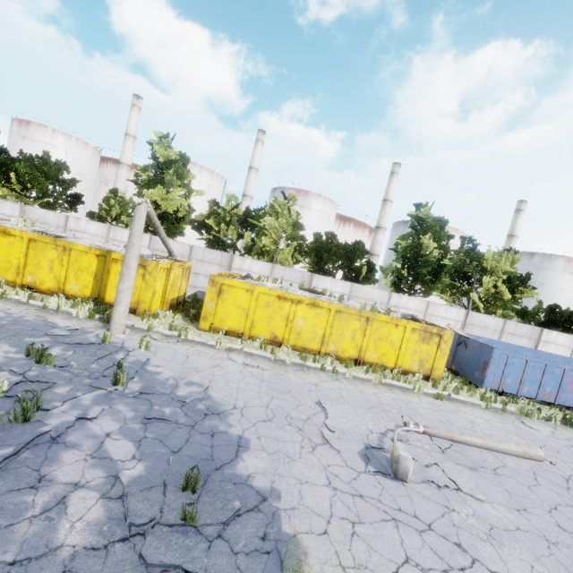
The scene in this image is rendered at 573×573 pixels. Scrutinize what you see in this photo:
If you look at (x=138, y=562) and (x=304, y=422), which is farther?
(x=304, y=422)

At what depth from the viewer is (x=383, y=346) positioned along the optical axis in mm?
13484

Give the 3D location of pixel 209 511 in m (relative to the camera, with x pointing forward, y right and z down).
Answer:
(4.23, -1.14, 3.32)

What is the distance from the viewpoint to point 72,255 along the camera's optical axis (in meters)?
12.8

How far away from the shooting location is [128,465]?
15.5 ft

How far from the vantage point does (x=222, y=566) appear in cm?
354

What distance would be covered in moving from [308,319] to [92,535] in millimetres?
10452

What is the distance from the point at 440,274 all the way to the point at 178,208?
69.5ft

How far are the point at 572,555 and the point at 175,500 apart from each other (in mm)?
6910

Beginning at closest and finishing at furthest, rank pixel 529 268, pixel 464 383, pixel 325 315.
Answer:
pixel 325 315 < pixel 464 383 < pixel 529 268

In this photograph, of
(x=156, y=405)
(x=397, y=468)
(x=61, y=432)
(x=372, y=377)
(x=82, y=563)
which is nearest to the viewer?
(x=82, y=563)

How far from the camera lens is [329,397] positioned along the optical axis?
9.27m

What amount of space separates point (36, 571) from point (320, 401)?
260 inches

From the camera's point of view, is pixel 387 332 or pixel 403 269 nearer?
pixel 387 332

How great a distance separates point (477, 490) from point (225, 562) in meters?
5.64

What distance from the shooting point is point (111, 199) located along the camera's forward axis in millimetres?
30094

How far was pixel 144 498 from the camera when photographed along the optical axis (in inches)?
165

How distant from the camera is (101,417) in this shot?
571 cm

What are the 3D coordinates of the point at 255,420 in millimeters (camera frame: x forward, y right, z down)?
(6918, -746, 3232)

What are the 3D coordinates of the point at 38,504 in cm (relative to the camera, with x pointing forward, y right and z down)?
(375, -324, 286)

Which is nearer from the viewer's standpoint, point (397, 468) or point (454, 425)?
point (397, 468)

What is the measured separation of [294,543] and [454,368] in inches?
614

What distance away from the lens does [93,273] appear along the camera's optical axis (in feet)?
42.2
